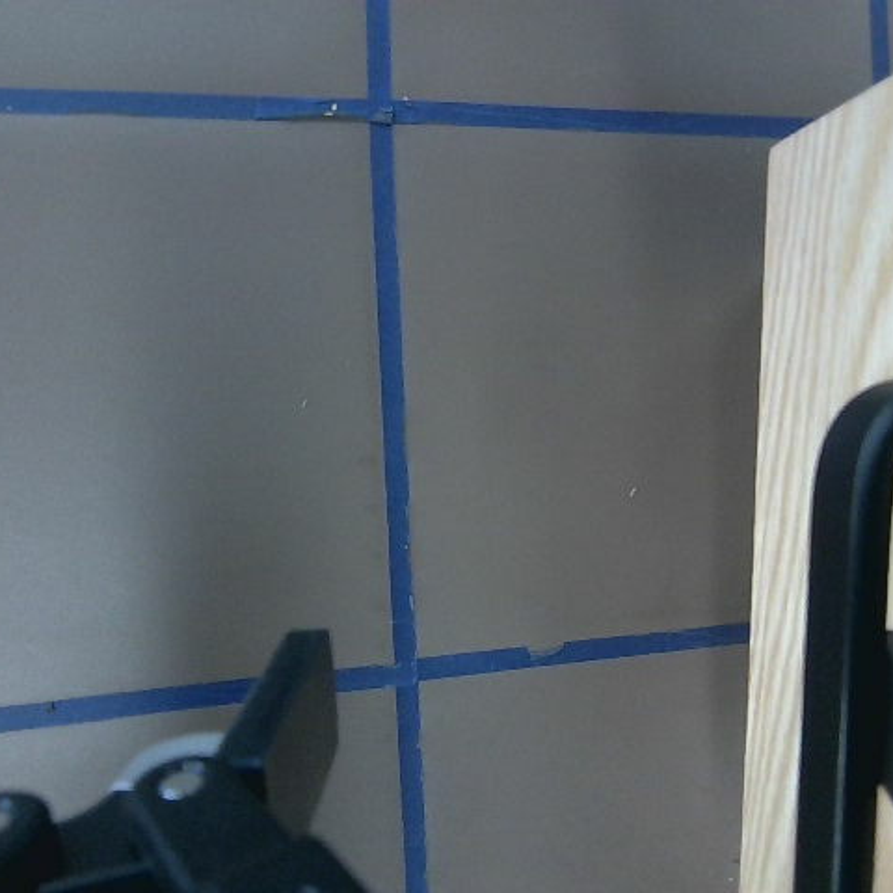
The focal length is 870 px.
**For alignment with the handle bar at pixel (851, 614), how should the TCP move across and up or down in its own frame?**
Right by 39 mm, then up by 17 mm.

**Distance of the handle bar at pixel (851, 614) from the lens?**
134 mm.

